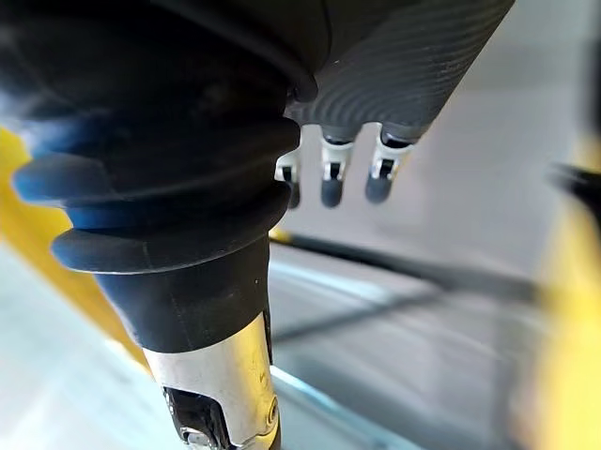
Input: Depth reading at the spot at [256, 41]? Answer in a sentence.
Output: The depth is 5 cm.
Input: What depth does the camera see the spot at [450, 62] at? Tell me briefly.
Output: Close to 8 cm.
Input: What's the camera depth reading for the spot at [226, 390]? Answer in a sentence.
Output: I'd say 9 cm.
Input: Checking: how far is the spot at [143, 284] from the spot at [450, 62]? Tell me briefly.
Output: Roughly 10 cm in a straight line.
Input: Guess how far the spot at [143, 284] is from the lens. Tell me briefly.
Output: Maybe 7 cm.
